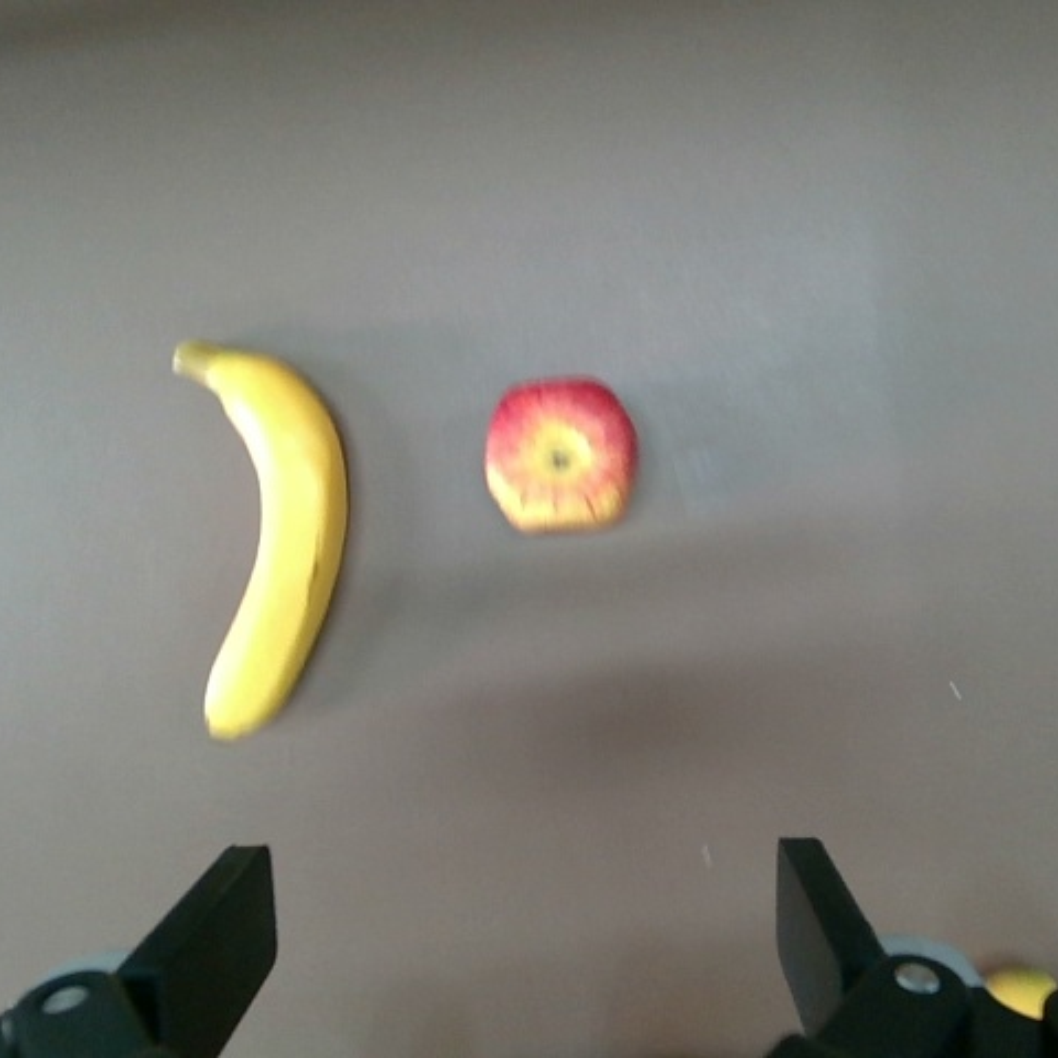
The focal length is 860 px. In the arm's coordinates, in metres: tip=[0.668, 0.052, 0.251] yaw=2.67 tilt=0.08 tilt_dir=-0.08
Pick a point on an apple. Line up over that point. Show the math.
Apple: pixel (560, 450)
Going straight down, the gripper lands at: (600, 603)
Offset right in the image ≈ -0.013 m
Offset up in the image ≈ 0.075 m
Image right, in the arm's axes = (cos(yaw), sin(yaw)) = (cos(2.67), sin(2.67)) = (-0.891, 0.454)
Image up, in the arm's axes = (-sin(yaw), cos(yaw)) = (-0.454, -0.891)
Move = offset right × image right + offset up × image up = -0.013 × (-0.891, 0.454) + 0.075 × (-0.454, -0.891) = (-0.022, -0.073) m
New position = tip + move = (0.668, 0.052) + (-0.022, -0.073) = (0.646, -0.021) m
Length of the move = √((-0.022)² + (-0.073)²) = 0.076 m
Lined up already (within 0.02 m)? 0.076 ≥ 0.02, so no
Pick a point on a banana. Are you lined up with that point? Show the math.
Banana: pixel (285, 428)
Going straight down, the gripper lands at: (600, 603)
Offset right in the image ≈ -0.140 m
Offset up in the image ≈ 0.088 m
Image right, in the arm's axes = (cos(yaw), sin(yaw)) = (cos(2.67), sin(2.67)) = (-0.891, 0.454)
Image up, in the arm's axes = (-sin(yaw), cos(yaw)) = (-0.454, -0.891)
Move = offset right × image right + offset up × image up = -0.140 × (-0.891, 0.454) + 0.088 × (-0.454, -0.891) = (0.085, -0.142) m
New position = tip + move = (0.668, 0.052) + (0.085, -0.142) = (0.753, -0.090) m
Length of the move = √(0.085² + (-0.142)²) = 0.165 m
Lined up (within 0.02 m)? 0.165 ≥ 0.02, so no
